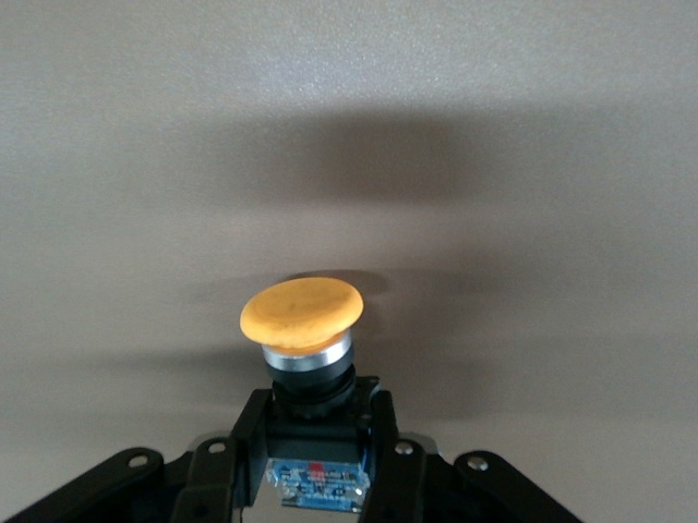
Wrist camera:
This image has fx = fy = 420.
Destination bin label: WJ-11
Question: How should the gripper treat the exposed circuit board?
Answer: Avoid touching or bumping it.

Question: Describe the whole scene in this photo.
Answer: A black gripper reaches in from the bottom edge, in front of a plain grey surface with soft shadows on it. Near the middle is a rounded yellow-orange cap on a silver ring and a black base. Below the base, a blue circuit board shows between the black parts.

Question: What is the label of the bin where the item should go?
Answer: The item should go in the bin labelled WJ-11.

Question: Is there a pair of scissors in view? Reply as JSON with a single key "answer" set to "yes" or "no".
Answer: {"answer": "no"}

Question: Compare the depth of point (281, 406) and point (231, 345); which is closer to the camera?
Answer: point (281, 406)

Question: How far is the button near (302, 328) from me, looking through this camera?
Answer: 12.5 cm

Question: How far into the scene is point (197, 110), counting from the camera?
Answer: 14.2 cm

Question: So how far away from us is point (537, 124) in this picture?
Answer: 13.3 cm

